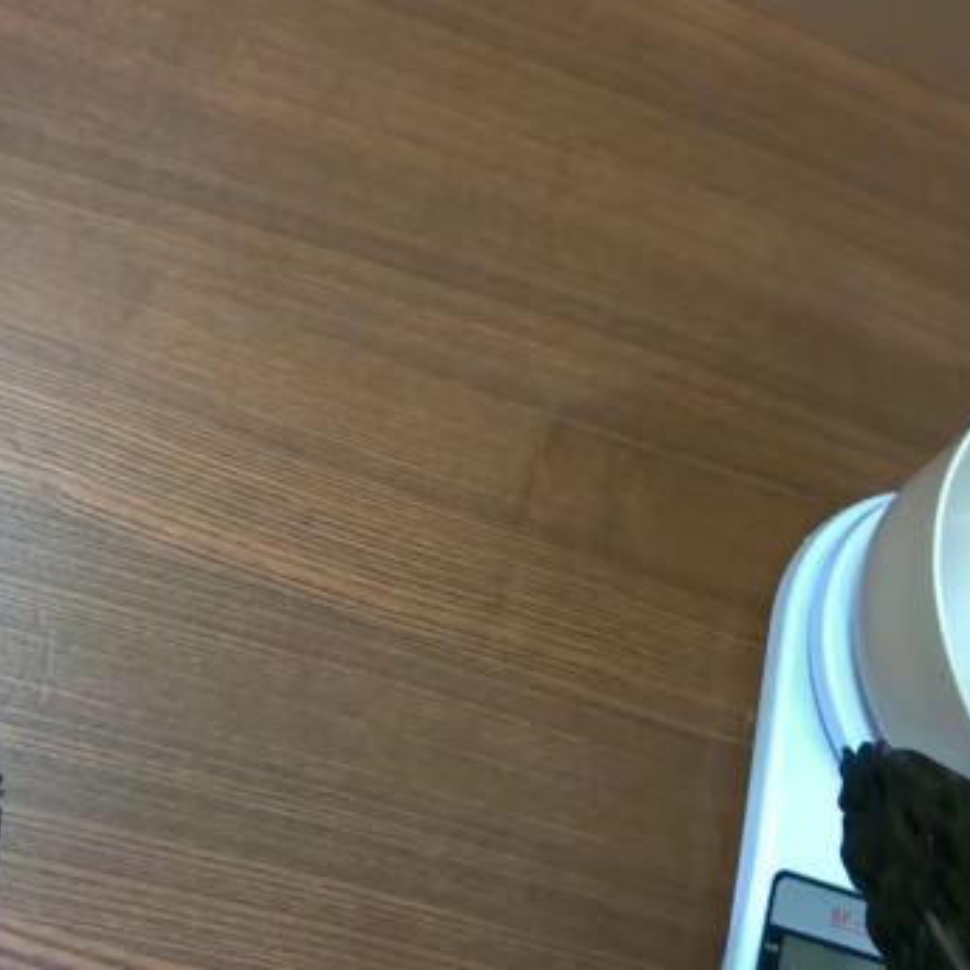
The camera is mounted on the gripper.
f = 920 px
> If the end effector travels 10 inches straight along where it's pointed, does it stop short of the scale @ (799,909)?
Nope.
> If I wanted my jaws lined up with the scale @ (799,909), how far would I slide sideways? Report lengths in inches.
4.6 inches right.
